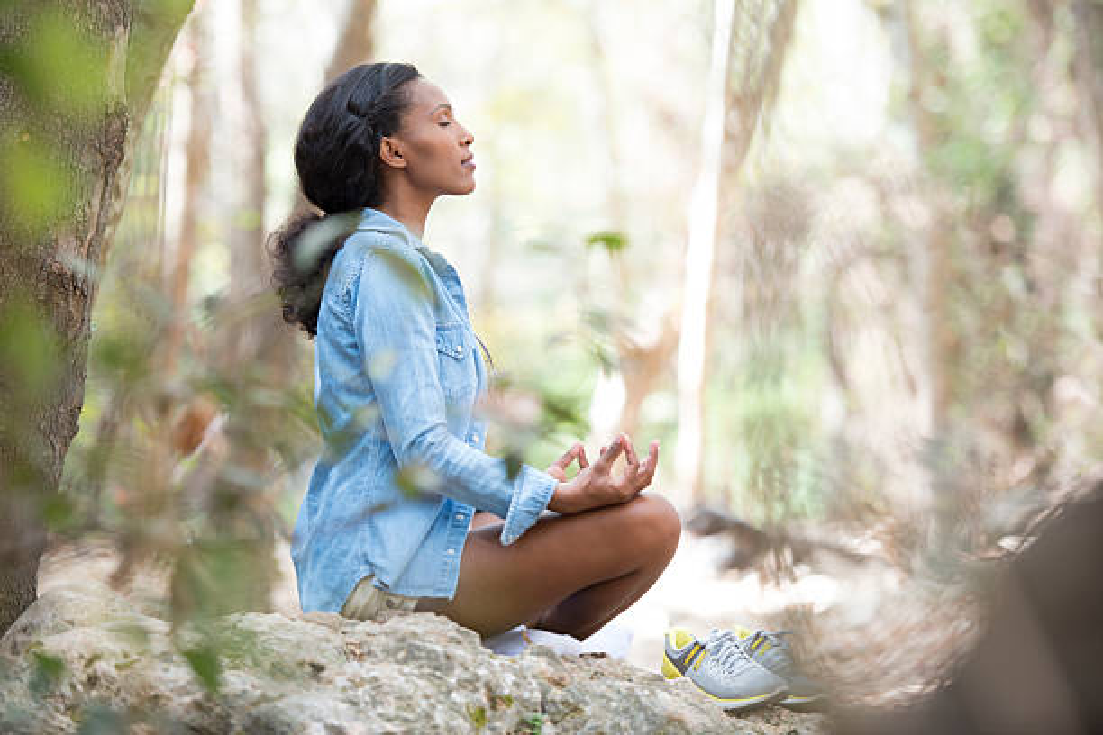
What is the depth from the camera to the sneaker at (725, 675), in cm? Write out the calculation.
Edge pixels: (661, 672), (782, 672)
Physical size across the line of sight: about 16.9 cm
Apparent size = 782 - 661 = 121 px
Focal length: about 2860 px
Depth = focal length * physical size / apparent size = 2860 * 16.9 / 121 = 399.5 cm
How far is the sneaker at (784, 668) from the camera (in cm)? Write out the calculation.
Edge pixels: (759, 629), (805, 709)
Physical size across the line of sight: about 12.7 cm
Apparent size = sqrt((805 - 759)^2 + (709 - 629)^2) = 92 px
Depth = focal length * physical size / apparent size = 2860 * 12.7 / 92 = 394.8 cm
